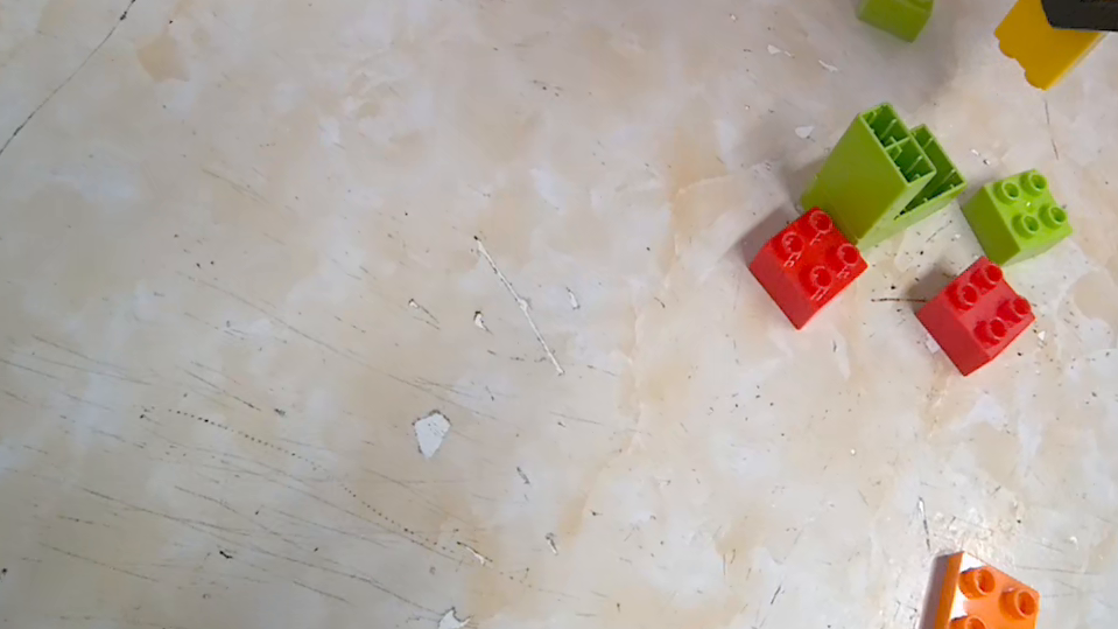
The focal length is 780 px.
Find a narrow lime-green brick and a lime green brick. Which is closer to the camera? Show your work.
Narrow lime-green brick: at (1018, 221), depth ≈ 33.3 cm
Lime green brick: at (878, 167), depth ≈ 28.9 cm
Comparison: 28.9 < 33.3
Closer: lime green brick
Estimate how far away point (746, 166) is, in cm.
33.4
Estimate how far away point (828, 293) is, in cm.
29.7
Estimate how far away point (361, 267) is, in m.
0.275
